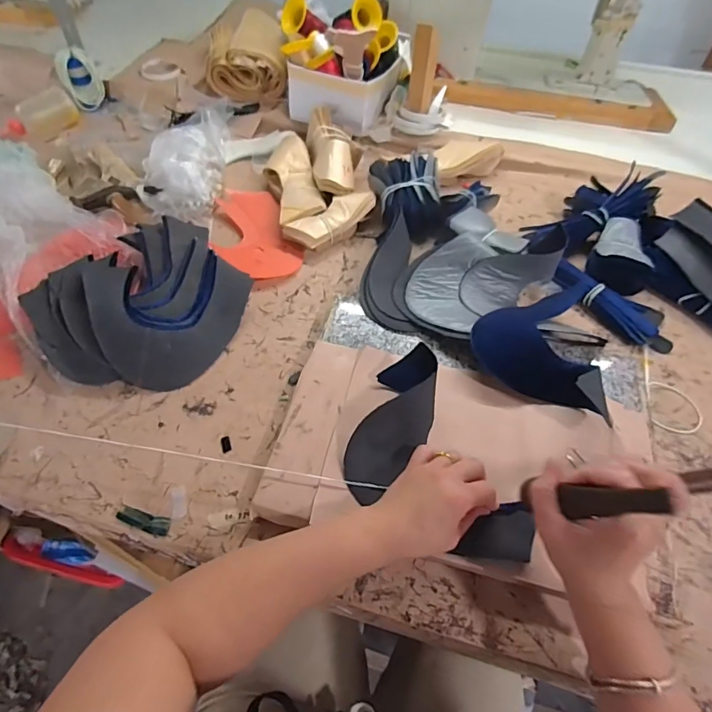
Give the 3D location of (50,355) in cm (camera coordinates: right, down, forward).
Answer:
(-35.8, -0.1, 52.6)

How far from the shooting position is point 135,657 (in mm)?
287

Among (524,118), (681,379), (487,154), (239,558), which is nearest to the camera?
(239,558)

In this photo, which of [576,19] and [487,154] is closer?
[487,154]

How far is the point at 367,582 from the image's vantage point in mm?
419

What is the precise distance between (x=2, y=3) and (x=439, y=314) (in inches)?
52.56

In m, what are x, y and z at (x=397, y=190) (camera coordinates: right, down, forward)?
(0.064, -0.251, 0.681)

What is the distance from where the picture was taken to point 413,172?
688 mm

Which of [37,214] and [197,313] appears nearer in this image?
[197,313]

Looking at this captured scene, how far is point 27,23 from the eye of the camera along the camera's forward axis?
3.380 feet

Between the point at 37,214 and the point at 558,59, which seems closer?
the point at 37,214

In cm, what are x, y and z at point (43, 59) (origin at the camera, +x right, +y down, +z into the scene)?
(-66.5, -62.9, 95.3)

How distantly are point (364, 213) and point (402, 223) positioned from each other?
0.083 m

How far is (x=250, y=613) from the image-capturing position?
13.53 inches

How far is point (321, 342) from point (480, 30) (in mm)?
771

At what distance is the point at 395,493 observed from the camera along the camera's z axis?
1.361 ft

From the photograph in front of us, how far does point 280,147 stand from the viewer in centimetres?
77.0

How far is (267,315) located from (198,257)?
0.390 ft

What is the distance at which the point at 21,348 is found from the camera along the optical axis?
0.556 meters

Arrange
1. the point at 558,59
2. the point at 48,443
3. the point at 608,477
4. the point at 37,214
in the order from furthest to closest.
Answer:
the point at 558,59
the point at 37,214
the point at 48,443
the point at 608,477

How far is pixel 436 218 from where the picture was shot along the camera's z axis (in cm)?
68.8

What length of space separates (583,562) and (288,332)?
411 mm

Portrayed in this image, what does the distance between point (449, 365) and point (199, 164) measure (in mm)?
502
